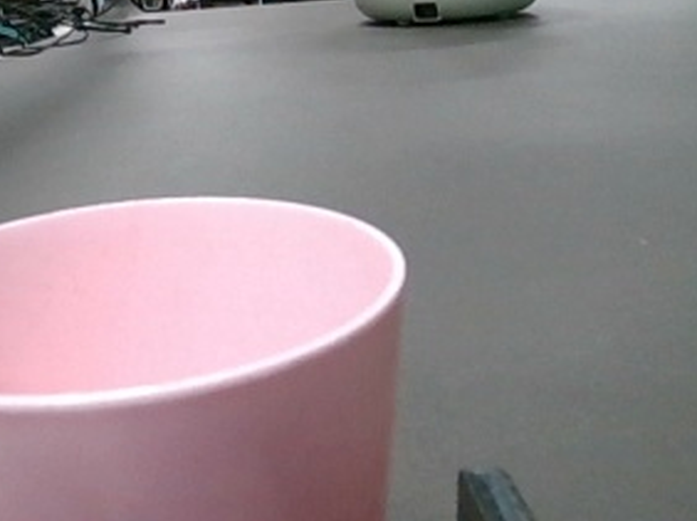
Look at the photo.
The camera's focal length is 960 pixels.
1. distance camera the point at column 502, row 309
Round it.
13 inches.
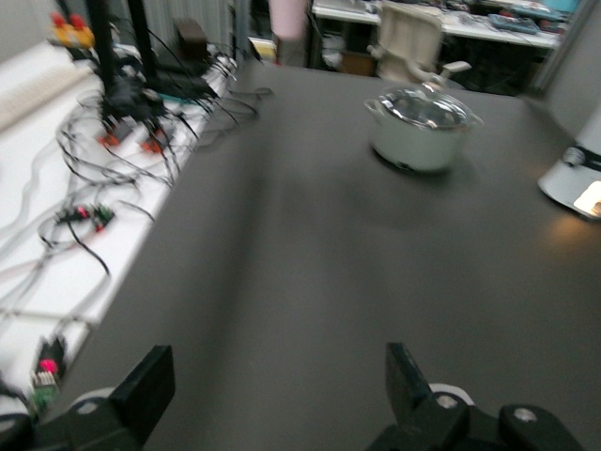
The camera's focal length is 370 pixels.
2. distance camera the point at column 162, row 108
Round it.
38 inches.
